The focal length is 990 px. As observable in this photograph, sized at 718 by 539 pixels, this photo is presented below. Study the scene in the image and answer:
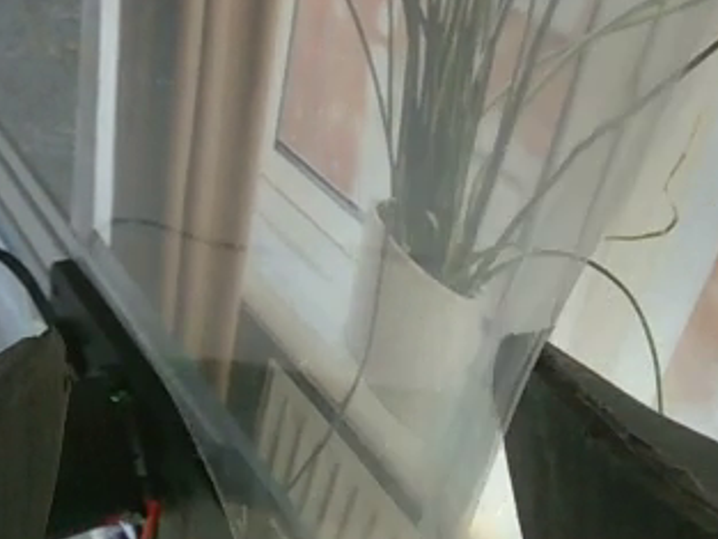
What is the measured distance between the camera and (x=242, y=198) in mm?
317

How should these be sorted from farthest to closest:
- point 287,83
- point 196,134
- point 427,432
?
point 196,134, point 287,83, point 427,432

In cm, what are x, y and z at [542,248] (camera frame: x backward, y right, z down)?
(-21.1, 3.8, -0.4)

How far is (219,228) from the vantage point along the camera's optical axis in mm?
334

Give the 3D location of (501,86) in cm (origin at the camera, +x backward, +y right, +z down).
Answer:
(-21.2, 3.0, -3.9)

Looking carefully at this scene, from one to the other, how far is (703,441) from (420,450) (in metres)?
0.163

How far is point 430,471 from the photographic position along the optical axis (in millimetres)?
261

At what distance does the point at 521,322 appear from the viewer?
0.221 meters

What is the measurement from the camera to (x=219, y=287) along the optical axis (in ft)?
1.122

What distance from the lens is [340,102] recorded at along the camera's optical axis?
26.3 centimetres

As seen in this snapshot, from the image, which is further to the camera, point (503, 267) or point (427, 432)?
point (427, 432)

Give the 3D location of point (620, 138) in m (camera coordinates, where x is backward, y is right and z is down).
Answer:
(-0.189, 0.049, -0.025)

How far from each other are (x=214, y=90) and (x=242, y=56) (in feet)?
0.080

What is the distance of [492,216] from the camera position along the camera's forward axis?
0.223 meters

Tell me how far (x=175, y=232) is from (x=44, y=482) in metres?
0.238

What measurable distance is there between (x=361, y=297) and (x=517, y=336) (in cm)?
6.0

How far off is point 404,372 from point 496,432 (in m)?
0.034

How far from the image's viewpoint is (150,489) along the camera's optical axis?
15.91 inches

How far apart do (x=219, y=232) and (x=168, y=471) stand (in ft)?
0.381

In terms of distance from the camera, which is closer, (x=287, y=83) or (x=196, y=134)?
(x=287, y=83)

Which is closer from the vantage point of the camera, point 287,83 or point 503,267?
point 503,267

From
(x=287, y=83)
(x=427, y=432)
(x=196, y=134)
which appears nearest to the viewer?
(x=427, y=432)

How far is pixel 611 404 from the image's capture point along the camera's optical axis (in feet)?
0.371
